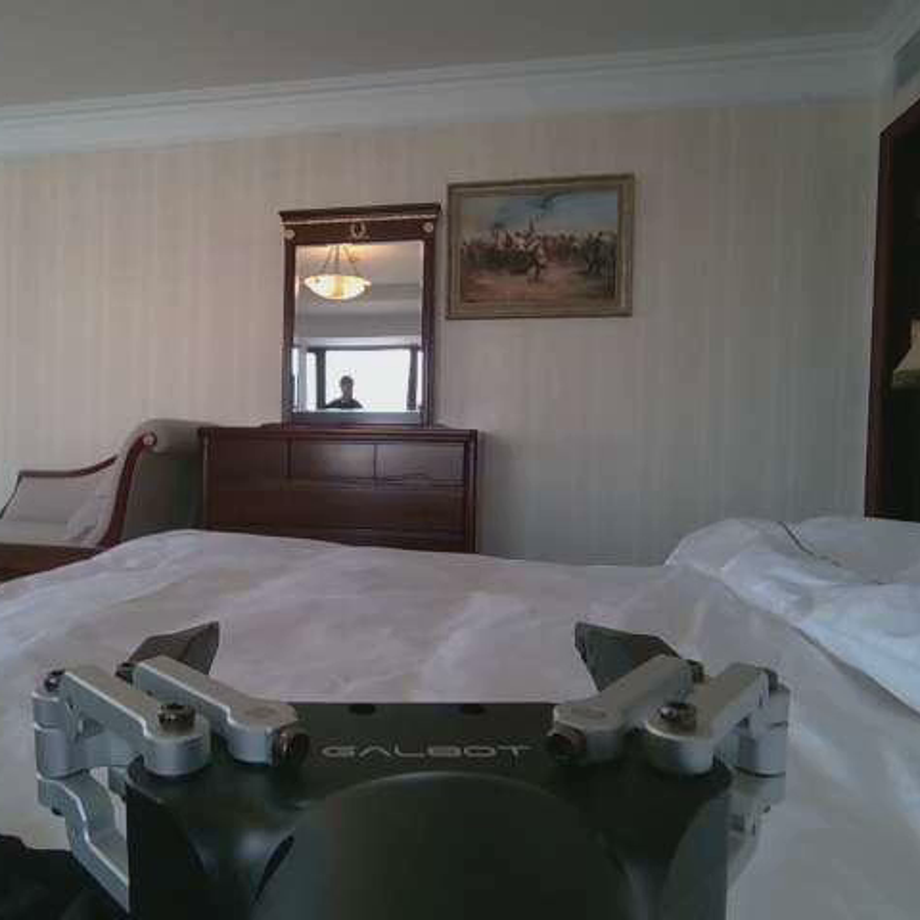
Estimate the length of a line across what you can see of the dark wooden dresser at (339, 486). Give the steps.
Actual size ≈ 111.2 cm
Edge pixels: (204, 484), (475, 490)
Size in pixels = √((475 − 204)² + (490 − 484)²) = 271 px
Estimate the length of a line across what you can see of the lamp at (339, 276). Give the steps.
Actual size ≈ 22.5 cm
Edge pixels: (320, 296), (355, 261)
Size in pixels = √((355 − 320)² + (296 − 261)²) = 49 px
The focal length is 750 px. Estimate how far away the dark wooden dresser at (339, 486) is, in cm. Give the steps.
Distance = focal length × actual size ÷ size in pixels = 750 × 111.2 ÷ 271 = 307.7 cm
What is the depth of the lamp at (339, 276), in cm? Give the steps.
Distance = focal length × actual size ÷ size in pixels = 750 × 22.5 ÷ 49 = 344.4 cm
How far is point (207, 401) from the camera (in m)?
3.619
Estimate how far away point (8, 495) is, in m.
3.857
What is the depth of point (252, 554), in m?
1.268
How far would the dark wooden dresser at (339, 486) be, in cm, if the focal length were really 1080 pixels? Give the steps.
Distance = focal length × actual size ÷ size in pixels = 1080 × 111.2 ÷ 271 = 443.2 cm
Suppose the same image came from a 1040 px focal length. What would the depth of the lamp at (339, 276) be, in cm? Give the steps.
Distance = focal length × actual size ÷ size in pixels = 1040 × 22.5 ÷ 49 = 477.6 cm
